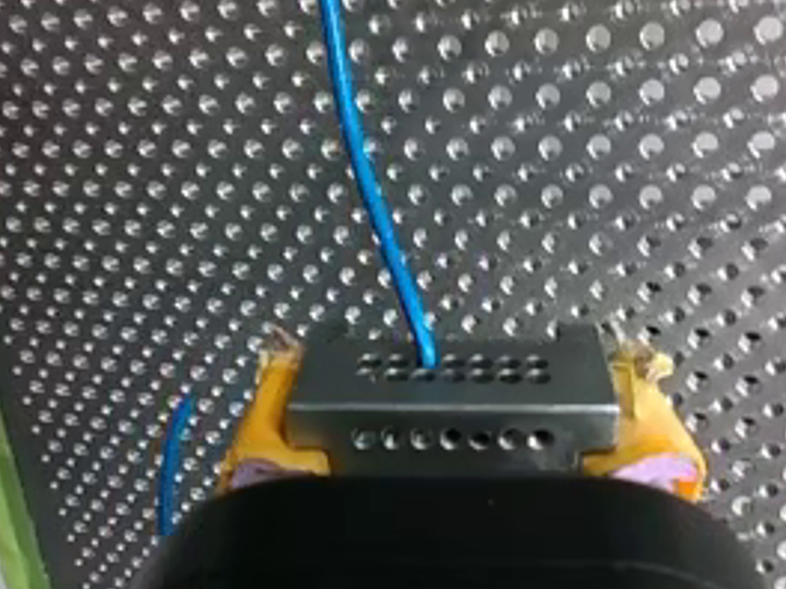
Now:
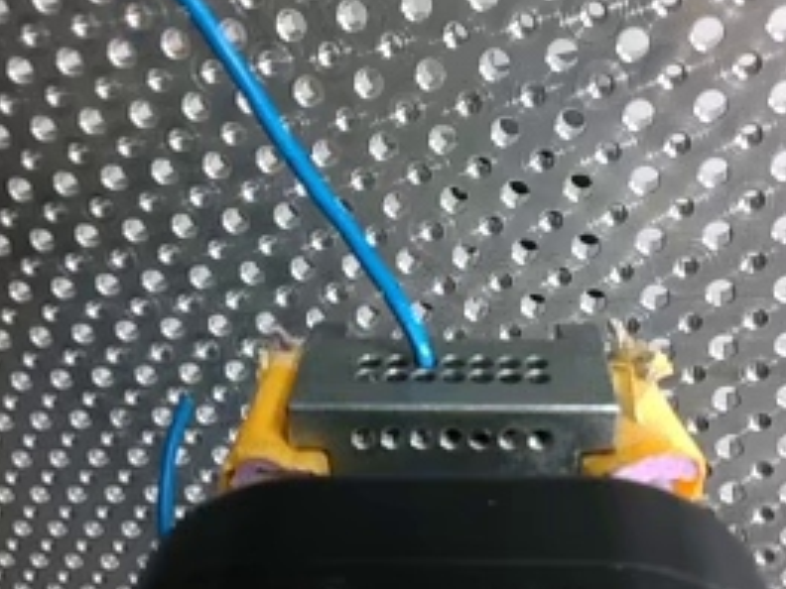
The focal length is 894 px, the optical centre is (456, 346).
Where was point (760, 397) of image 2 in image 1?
out of view
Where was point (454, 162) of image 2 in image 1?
[753, 444]
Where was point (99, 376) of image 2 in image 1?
hidden
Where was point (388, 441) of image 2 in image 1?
moved
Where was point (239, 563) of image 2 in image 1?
on the gripper
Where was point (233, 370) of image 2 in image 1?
hidden
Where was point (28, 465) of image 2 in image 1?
hidden
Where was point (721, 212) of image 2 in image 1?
out of view
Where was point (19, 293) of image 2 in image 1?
hidden
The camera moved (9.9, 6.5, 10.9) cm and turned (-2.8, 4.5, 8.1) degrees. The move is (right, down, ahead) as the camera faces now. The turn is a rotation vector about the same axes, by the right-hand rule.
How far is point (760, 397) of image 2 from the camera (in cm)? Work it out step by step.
In image 1: out of view, so can't triangulate
Depth ≈ 30.0 cm
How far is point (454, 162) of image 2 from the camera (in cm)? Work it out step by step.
In image 1: (753, 444)
Lens distortion: small
Without the rotation = (753, 444) rotated by (2.8, -4.5, -8.1) degrees = (684, 362)
Shift in x = 684 - 454 = 230 px
Pixels from centre = 684 - 456 = 228 px
Depth = (focal length · move right - pixels from centre · move ahead) / shift = (894 · 9.9 - 228 · 10.9) / 230 = (8850.6 - 2485.2) / 230 = 6365.4 / 230 = 27.7 cm
